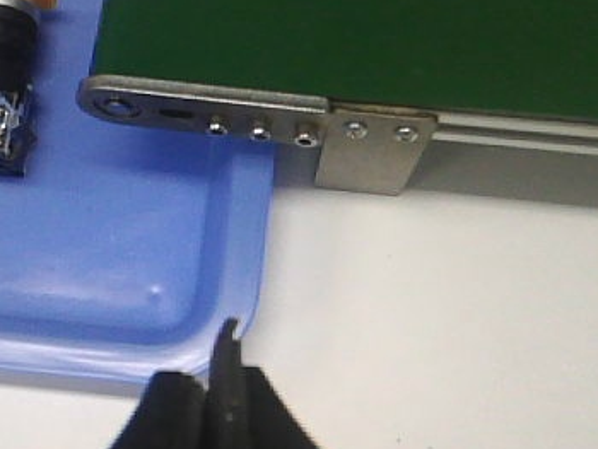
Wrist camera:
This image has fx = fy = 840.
In camera coordinates, the metal end bracket located at <257, 125> has a depth of 26.9 centimetres.
The distance between the lens and the surface at <571, 174> is 33.6 centimetres.
Looking at the surface at <494, 198> and the surface at <183, 415>, the one further back is the surface at <494, 198>.
The estimated depth of the surface at <257, 163> from the camera is 30.0 centimetres.
The distance from the metal end bracket located at <257, 125> to the surface at <404, 311> is 9.5 centimetres.
Along the camera's viewing axis, the surface at <552, 359> is 31.6 centimetres out.
The estimated depth of the surface at <571, 340> from the camera is 31.9 centimetres.
Going straight from the surface at <257, 163> to the surface at <571, 174> covers 12.3 centimetres.
